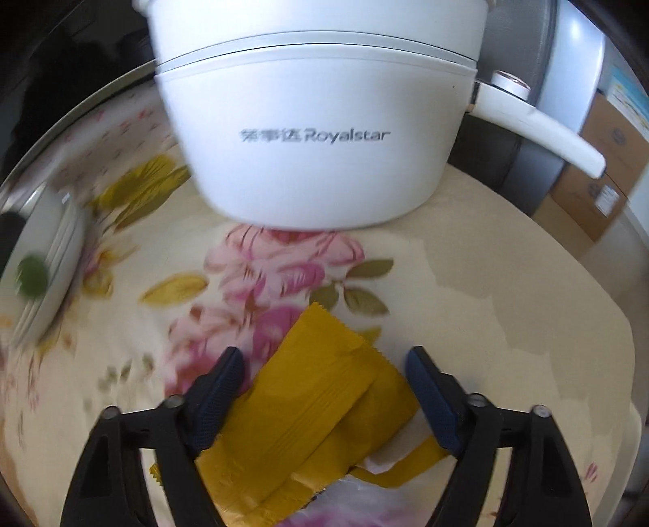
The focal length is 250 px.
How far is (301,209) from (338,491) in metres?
0.143

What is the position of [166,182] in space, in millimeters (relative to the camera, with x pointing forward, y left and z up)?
(197, 159, 102)

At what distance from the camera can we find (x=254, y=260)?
0.146m

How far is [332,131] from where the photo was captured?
0.091 m

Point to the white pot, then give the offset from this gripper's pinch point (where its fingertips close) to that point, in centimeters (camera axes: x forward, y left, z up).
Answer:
[316,134], offset (-3.7, 0.5, 10.0)

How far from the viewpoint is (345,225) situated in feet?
0.485

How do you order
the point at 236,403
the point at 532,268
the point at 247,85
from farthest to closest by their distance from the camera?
the point at 532,268 > the point at 236,403 > the point at 247,85

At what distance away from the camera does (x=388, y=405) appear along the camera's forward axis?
0.101 metres

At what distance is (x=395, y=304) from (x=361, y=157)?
78mm

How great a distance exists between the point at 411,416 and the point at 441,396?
32 mm

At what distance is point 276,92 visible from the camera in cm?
7.5

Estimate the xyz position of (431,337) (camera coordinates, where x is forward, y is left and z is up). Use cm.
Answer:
(12.2, -5.6, -2.7)

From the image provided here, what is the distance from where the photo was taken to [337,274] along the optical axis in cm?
14.2

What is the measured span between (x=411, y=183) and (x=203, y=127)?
12.0 centimetres

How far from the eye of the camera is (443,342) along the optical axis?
11.9 centimetres

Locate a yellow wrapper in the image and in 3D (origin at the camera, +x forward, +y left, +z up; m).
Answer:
[308,410], at (0.097, 0.007, -0.053)

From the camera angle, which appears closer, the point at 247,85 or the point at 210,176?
the point at 247,85

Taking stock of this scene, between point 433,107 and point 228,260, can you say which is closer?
point 433,107

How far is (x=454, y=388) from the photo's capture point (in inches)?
3.07
